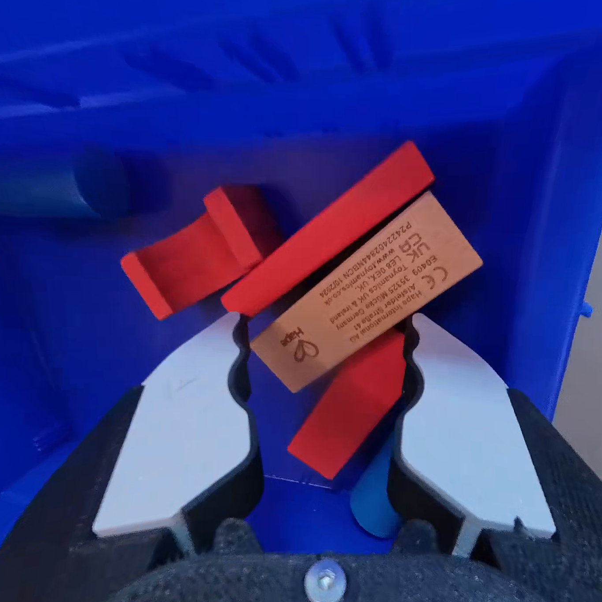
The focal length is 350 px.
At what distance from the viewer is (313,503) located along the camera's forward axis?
0.626 feet

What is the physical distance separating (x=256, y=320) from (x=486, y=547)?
14.1 centimetres

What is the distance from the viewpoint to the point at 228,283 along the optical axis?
0.160 m

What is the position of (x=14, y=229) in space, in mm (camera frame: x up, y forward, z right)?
(37, 216, -158)

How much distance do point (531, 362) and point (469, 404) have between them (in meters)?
0.031

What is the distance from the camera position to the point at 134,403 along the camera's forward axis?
8.6 cm

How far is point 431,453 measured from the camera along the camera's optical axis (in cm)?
6.8

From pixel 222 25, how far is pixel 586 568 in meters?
0.114

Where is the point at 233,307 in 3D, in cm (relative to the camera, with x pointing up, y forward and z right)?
(-0.4, 14.1, -2.5)

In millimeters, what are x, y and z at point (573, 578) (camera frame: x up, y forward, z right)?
(-42, 46, 41)

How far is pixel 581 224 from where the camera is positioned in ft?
0.274

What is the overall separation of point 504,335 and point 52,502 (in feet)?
0.391

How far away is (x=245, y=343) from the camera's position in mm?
107

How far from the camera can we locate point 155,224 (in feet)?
0.603

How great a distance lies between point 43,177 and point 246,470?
156 mm

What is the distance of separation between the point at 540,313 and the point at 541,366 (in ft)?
0.053

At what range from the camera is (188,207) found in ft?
0.574

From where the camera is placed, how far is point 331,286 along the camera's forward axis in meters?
0.128
